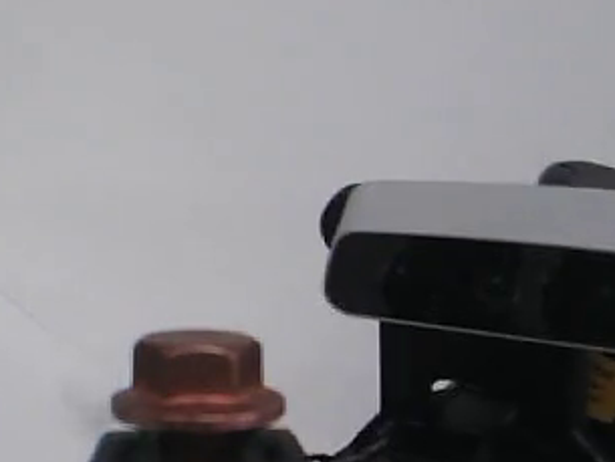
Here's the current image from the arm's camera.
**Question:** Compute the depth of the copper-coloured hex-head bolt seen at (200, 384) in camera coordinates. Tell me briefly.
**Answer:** The camera is separated from the copper-coloured hex-head bolt seen at (200, 384) by 10.9 cm.

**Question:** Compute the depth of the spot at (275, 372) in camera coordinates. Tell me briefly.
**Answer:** The camera is separated from the spot at (275, 372) by 72.6 cm.

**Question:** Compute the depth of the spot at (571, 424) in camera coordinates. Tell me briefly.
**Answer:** The camera is separated from the spot at (571, 424) by 25.8 cm.

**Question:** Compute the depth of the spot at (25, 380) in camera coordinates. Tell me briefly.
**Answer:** The camera is separated from the spot at (25, 380) by 67.4 cm.

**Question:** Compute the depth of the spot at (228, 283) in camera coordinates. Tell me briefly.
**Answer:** The camera is separated from the spot at (228, 283) by 71.4 cm.

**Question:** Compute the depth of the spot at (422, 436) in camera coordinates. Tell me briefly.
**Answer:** The camera is separated from the spot at (422, 436) by 23.1 cm.

